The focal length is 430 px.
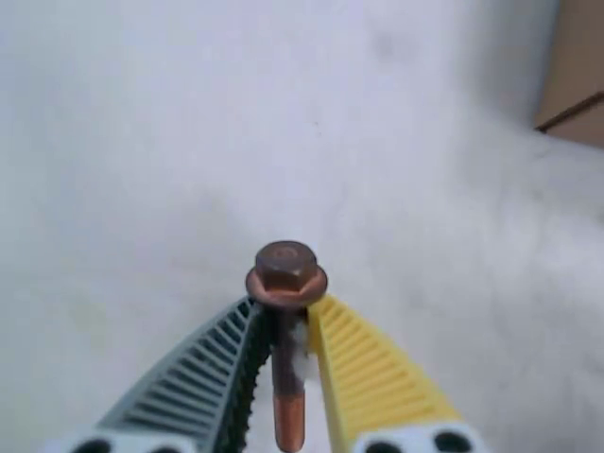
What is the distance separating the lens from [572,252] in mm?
160

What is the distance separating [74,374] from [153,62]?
124 mm

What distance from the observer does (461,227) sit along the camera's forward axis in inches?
6.33

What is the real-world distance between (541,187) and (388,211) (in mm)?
58

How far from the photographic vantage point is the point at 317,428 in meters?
0.160

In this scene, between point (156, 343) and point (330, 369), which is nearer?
point (330, 369)

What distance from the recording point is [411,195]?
0.162m

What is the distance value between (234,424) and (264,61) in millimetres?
131

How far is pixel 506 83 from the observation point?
0.163m

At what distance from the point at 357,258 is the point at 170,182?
0.078 m

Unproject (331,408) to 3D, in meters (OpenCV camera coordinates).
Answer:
(0.006, 0.040, 0.093)

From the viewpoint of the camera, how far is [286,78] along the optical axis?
166 millimetres

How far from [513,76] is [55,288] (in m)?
0.194

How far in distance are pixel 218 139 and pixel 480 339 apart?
0.125 meters

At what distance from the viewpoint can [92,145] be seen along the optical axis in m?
0.167

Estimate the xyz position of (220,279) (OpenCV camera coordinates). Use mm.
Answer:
(-31, 20, 163)

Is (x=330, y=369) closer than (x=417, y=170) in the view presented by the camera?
Yes

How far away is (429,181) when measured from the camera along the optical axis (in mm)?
162

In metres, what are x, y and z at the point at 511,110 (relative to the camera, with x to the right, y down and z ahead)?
(0.079, -0.044, 0.162)

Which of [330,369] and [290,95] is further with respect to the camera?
[290,95]

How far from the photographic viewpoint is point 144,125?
6.57 inches
